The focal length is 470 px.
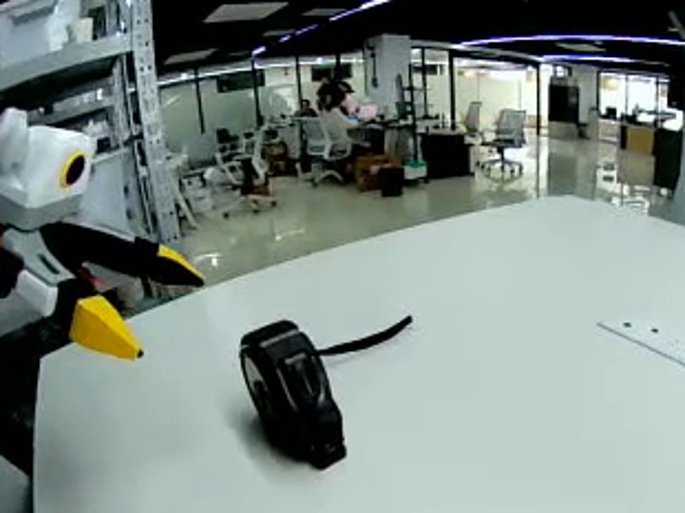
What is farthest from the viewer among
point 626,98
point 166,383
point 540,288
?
point 626,98

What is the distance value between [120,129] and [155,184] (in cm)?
58.3

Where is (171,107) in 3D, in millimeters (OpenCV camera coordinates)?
(-2249, -2068, 5722)

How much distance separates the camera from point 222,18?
515.3cm

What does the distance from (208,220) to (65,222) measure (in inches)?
173.27

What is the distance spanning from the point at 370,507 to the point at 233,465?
11.4 cm

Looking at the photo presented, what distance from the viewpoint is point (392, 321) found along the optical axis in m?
0.51

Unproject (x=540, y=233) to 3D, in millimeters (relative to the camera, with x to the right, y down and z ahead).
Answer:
(352, -54, 796)

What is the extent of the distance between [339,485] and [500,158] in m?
5.70

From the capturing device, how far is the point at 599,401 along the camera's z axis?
336mm

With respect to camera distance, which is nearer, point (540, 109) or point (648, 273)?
point (648, 273)

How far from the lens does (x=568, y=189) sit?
426.6 cm

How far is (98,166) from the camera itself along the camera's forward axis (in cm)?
111.2

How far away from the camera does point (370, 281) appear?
630 millimetres

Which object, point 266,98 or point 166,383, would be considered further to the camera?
point 266,98

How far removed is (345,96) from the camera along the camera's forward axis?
18.435 feet

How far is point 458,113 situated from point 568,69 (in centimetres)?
169.1

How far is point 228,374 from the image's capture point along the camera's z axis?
1.466 feet

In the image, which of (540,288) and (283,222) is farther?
(283,222)

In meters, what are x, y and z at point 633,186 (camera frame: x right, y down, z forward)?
(3.023, -0.918, 4.297)

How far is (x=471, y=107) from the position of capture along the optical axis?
5.77m

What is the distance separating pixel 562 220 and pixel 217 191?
4.37m

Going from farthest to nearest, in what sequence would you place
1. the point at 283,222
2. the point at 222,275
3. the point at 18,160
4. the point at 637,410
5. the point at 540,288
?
the point at 283,222 > the point at 222,275 > the point at 540,288 > the point at 637,410 > the point at 18,160
